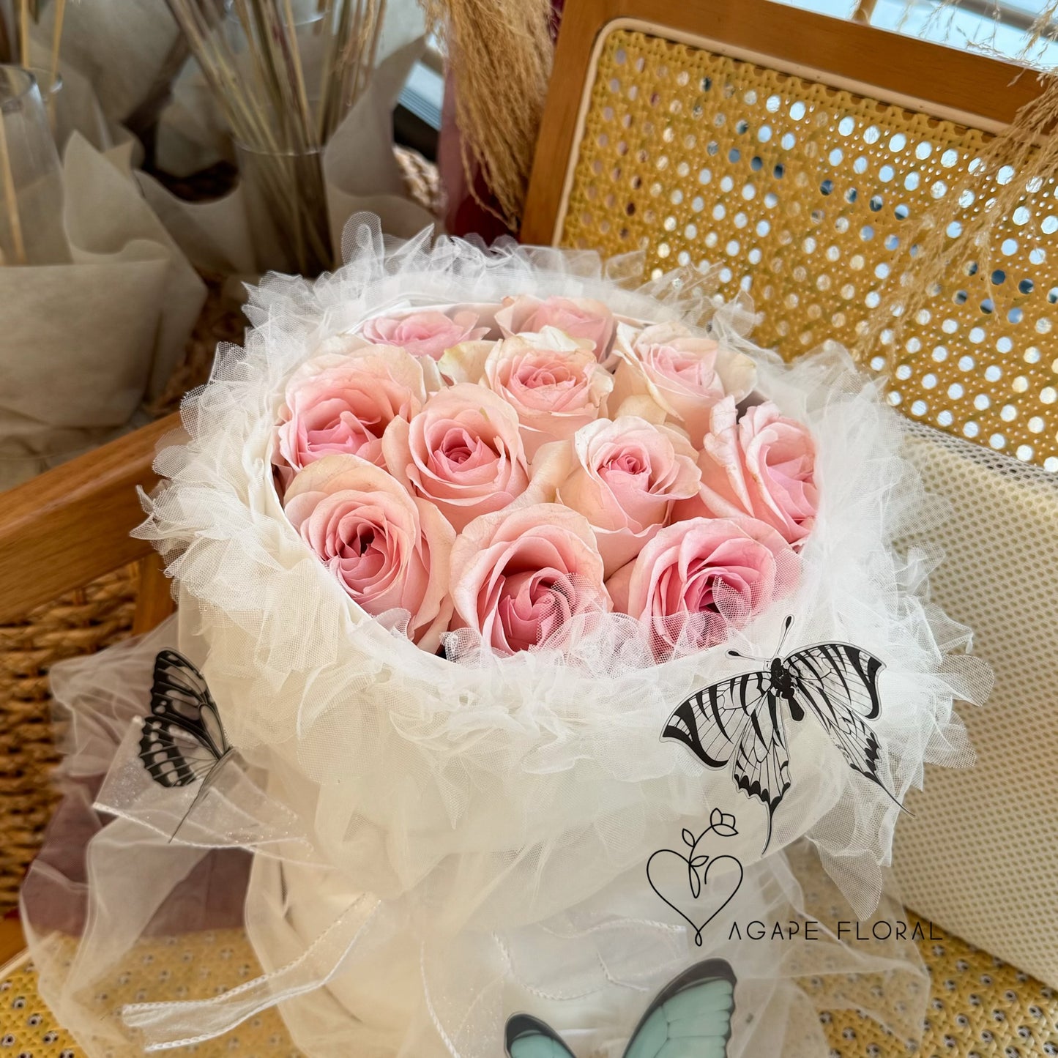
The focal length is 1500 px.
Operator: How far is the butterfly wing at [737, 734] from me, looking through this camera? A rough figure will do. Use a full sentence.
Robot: The z-distance from the camera to the butterfly wing at [737, 734] is 49 centimetres.
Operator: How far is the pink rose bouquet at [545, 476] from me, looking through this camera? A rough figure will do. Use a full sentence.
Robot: The z-distance from the camera to the pink rose bouquet at [545, 476] is 53 centimetres.
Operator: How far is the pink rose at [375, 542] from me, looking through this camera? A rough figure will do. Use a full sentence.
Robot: The z-distance from the camera to the pink rose at [375, 542] is 52 centimetres.
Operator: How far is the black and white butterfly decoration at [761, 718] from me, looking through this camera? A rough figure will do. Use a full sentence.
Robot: The z-distance from the camera to the black and white butterfly decoration at [761, 718] is 50 centimetres.
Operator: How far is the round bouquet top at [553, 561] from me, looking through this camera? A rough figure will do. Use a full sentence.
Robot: The z-distance from the camera to the round bouquet top at [553, 561] is 51 centimetres.
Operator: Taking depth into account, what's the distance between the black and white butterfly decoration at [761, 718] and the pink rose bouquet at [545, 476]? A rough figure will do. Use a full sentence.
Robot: As the crow flies, the black and white butterfly decoration at [761, 718] to the pink rose bouquet at [545, 476] is 11 centimetres.
